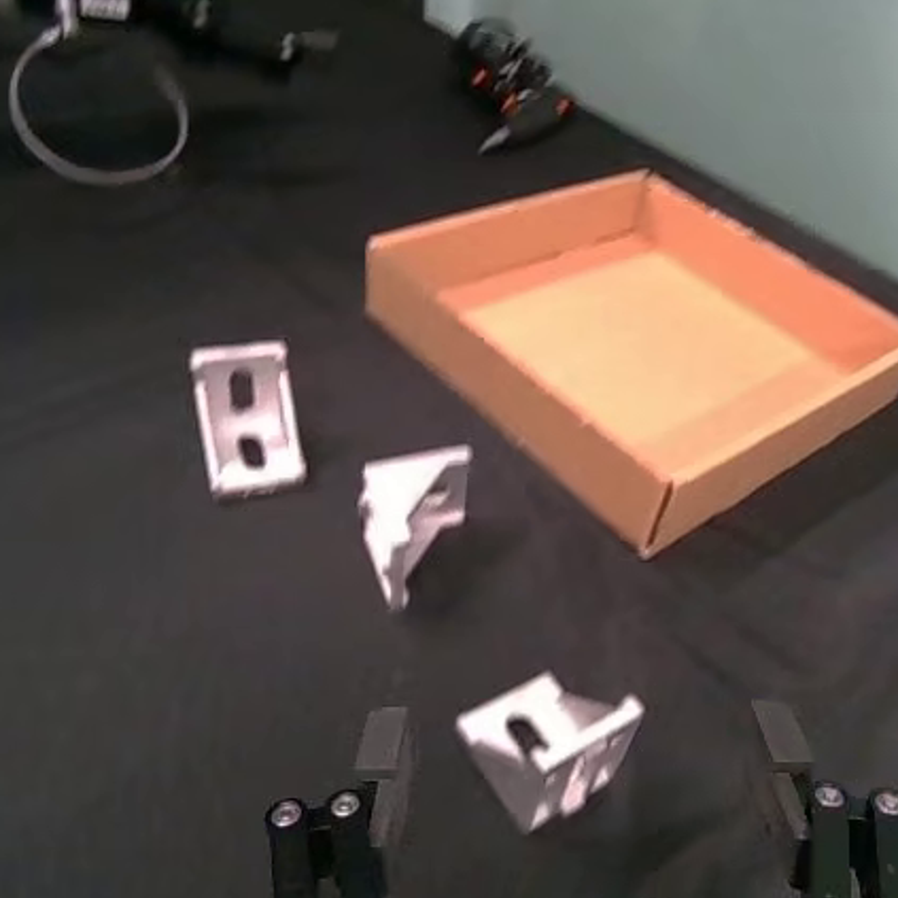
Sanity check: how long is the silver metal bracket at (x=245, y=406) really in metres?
About 0.057 m

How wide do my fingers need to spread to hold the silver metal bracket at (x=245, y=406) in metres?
About 0.035 m

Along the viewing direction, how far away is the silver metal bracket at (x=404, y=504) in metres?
About 0.284 m

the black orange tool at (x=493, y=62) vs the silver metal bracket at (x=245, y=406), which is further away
The black orange tool

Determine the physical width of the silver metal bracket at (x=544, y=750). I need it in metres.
About 0.038 m

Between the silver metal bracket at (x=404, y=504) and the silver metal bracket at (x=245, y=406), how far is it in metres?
About 0.100 m

